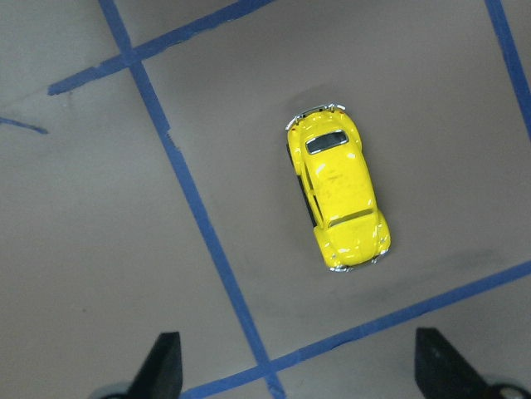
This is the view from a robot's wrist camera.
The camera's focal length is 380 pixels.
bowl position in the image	not in frame
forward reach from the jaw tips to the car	0.088 m
